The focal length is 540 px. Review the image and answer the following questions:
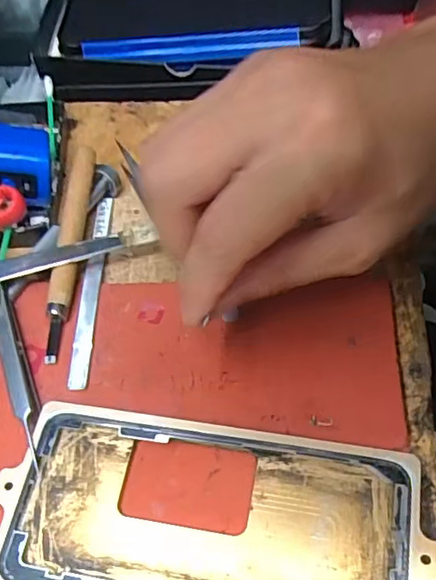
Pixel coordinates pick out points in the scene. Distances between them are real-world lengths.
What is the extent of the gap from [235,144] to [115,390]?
11.8 centimetres

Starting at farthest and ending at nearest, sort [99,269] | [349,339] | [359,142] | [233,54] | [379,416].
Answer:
[233,54] > [99,269] > [349,339] > [379,416] > [359,142]

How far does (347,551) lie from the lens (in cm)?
19.3

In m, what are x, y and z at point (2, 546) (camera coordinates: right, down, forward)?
(-0.086, 0.103, 0.191)

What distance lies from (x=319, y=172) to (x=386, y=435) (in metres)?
0.114

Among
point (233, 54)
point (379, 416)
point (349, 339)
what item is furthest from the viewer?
point (233, 54)

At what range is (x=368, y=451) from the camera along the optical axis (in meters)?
0.214

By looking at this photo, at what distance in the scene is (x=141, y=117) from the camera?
1.246 ft

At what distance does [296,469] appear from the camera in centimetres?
21.5

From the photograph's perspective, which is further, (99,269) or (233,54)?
(233,54)

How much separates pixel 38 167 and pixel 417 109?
19.3 cm

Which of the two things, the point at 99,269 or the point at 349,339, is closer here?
the point at 349,339

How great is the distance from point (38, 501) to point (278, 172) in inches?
6.16

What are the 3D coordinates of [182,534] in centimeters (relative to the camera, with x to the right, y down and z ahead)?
(-1.4, 10.0, 19.9)

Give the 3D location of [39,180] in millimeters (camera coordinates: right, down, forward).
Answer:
(-96, -53, 308)

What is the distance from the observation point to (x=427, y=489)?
216mm

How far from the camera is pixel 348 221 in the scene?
0.215 m

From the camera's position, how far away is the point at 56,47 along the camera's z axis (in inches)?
15.61

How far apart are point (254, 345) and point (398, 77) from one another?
117 mm

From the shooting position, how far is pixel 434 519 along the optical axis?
8.17 inches

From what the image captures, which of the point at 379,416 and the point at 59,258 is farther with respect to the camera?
the point at 59,258

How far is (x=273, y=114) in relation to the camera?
191 millimetres
